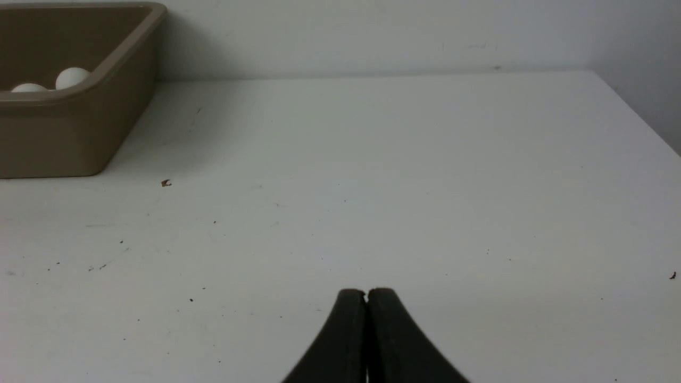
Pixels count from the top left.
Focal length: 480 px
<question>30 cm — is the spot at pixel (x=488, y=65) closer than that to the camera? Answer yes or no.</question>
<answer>no</answer>
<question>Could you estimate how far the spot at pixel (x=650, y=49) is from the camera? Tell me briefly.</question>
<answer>Its depth is about 55.9 cm.</answer>
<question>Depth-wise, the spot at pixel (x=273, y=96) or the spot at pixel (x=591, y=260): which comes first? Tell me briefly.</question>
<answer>the spot at pixel (x=591, y=260)</answer>
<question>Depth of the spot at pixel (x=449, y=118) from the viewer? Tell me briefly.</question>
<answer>Close to 49.1 cm.</answer>
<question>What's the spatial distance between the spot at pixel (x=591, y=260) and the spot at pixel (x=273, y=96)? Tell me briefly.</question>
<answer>Looks like 35.6 cm.</answer>
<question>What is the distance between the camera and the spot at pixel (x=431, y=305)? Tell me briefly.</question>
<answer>30.6 cm from the camera.</answer>
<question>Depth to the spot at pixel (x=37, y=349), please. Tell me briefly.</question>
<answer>28.6 cm or so.</answer>
